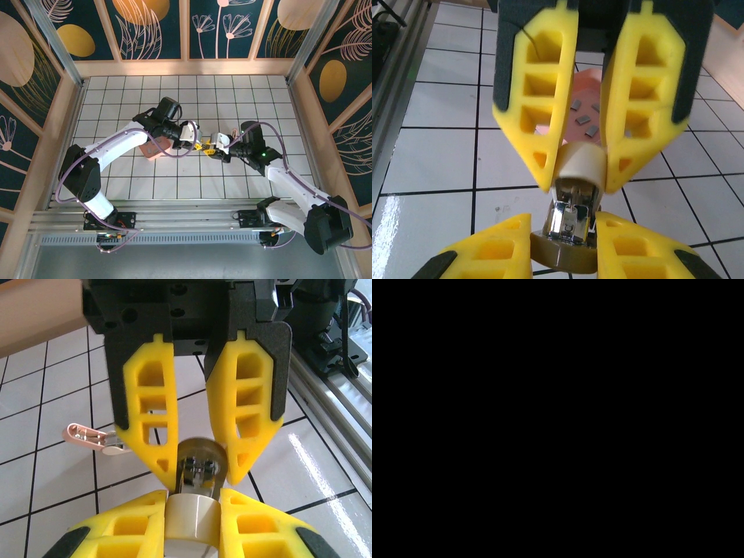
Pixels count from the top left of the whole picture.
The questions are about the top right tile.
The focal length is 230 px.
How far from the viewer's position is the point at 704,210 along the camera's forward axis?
1.101ft

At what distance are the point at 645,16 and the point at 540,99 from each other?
0.042 m

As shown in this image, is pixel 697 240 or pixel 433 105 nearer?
pixel 697 240

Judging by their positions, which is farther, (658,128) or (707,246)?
(707,246)

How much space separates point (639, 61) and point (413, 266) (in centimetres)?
26.1

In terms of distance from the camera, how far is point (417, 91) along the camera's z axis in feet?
1.171

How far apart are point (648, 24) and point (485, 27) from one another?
0.540 m

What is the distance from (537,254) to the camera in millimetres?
77

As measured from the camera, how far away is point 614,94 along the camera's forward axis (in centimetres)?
7.9

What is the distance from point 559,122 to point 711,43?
739 mm

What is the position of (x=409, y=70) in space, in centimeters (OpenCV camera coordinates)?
(-25.1, -12.0, 38.4)

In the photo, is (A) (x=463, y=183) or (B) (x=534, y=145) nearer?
(B) (x=534, y=145)

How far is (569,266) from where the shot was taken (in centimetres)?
7.4

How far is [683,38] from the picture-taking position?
0.236 feet

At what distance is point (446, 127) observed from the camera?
32.7 centimetres

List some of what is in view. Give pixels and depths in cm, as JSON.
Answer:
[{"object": "staples", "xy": [584, 120], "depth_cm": 39.2}, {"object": "pink tray", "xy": [588, 93], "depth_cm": 44.7}, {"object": "chrome staple channel", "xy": [569, 218], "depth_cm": 8.5}]

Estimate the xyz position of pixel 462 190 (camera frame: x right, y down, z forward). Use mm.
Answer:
(-115, 58, 275)

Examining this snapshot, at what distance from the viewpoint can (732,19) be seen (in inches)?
22.62
